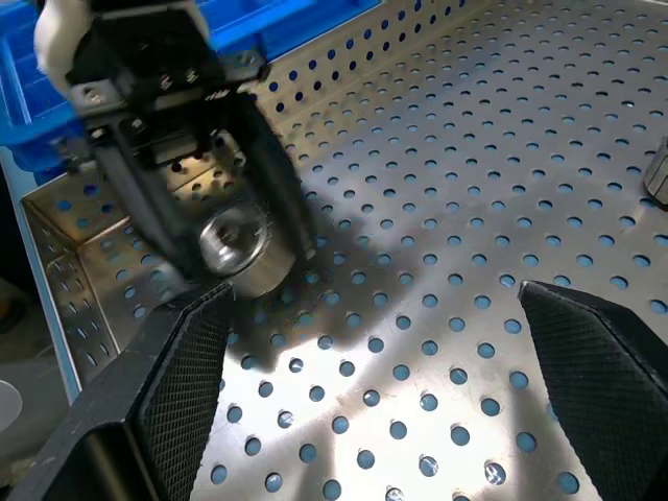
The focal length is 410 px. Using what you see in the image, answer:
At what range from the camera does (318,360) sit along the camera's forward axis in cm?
17.0

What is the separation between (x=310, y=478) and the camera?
14.4 cm

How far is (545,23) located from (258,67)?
0.24m

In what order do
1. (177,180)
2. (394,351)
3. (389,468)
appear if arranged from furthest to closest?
(177,180) > (394,351) > (389,468)

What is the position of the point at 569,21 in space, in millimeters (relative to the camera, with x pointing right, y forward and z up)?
(172, 287, 164)

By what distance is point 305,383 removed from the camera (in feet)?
0.54

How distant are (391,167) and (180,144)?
114 millimetres

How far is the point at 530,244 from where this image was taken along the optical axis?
18.4 cm

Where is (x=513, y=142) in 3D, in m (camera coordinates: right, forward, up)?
(0.102, 0.224, 0.060)

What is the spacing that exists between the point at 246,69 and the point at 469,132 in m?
0.14

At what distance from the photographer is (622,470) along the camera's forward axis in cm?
6.6

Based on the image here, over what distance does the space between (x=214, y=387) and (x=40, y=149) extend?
0.641 ft

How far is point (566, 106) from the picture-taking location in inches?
9.22

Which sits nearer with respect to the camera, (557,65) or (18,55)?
(557,65)

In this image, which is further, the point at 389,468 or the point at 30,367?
the point at 30,367

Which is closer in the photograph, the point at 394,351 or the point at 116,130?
the point at 116,130

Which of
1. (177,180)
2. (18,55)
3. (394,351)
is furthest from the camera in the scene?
(18,55)

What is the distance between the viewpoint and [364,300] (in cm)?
18.3

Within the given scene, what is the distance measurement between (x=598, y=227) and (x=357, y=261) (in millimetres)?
110

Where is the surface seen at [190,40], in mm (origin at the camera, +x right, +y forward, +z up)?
(-50, 149, 78)

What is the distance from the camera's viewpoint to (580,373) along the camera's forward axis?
0.253 ft

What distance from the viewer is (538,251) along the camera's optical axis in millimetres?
181

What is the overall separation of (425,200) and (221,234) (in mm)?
105
